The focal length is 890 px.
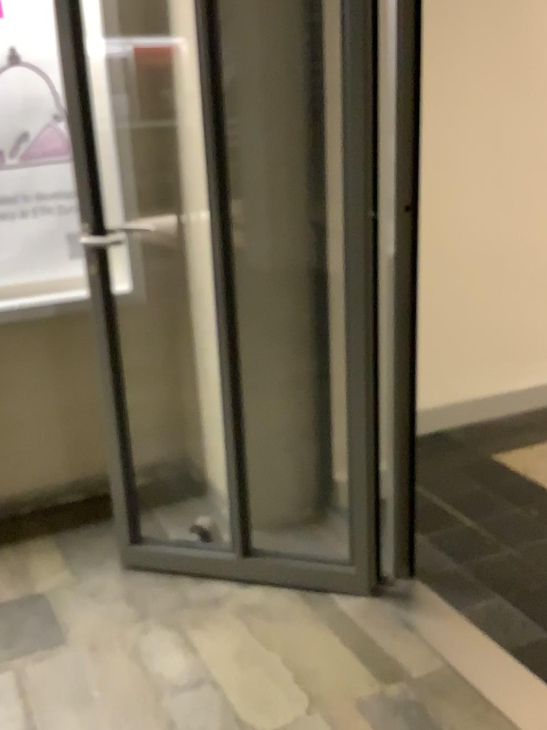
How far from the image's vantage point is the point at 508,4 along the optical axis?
3.41 m

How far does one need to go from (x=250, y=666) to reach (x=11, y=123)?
1.81 m

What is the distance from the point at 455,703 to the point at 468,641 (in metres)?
0.25

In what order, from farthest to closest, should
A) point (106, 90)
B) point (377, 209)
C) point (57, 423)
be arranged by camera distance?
point (57, 423), point (106, 90), point (377, 209)

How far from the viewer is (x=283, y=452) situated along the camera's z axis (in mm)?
2863

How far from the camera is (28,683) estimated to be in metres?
2.27

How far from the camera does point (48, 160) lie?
2.93m

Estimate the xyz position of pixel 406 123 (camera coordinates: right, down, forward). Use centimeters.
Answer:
(33, -60, 221)

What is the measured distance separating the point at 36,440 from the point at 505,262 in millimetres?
2021

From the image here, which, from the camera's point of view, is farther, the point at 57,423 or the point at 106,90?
the point at 57,423

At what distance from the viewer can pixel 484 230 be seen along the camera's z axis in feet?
12.0

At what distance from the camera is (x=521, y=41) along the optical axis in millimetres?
3479

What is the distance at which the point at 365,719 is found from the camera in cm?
207

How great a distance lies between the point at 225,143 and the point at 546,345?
198cm

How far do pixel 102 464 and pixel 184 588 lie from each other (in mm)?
720

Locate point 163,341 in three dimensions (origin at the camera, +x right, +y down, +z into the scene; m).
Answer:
(-0.40, -0.09, 3.29)

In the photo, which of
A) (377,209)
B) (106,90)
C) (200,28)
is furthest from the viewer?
(200,28)

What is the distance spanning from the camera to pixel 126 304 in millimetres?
3161

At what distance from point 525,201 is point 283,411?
157cm

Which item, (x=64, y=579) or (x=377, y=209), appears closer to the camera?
(x=377, y=209)

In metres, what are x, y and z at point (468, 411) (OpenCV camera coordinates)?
(0.85, 0.20, 3.86)

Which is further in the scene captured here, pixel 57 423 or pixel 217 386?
pixel 57 423

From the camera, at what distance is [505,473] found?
3337 mm
